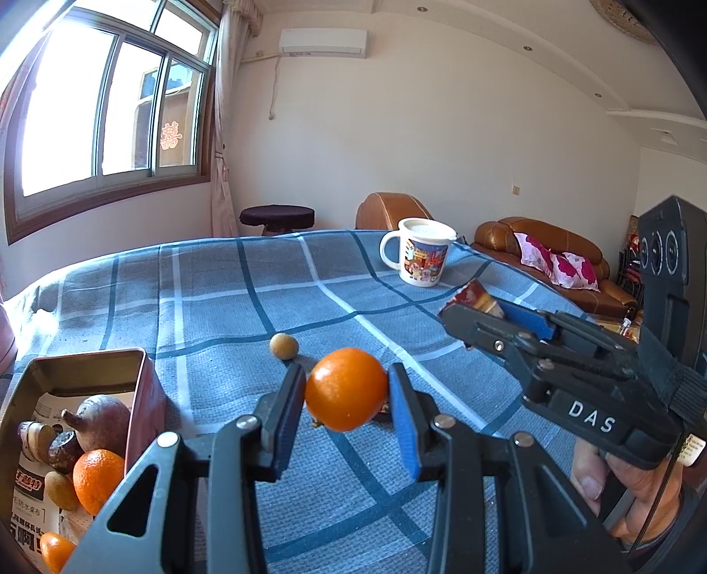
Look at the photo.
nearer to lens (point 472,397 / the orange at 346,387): orange at 346,387
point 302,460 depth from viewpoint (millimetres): 159
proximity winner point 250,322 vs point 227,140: point 250,322
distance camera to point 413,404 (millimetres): 88
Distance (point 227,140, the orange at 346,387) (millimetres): 2635
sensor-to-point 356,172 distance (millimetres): 2251
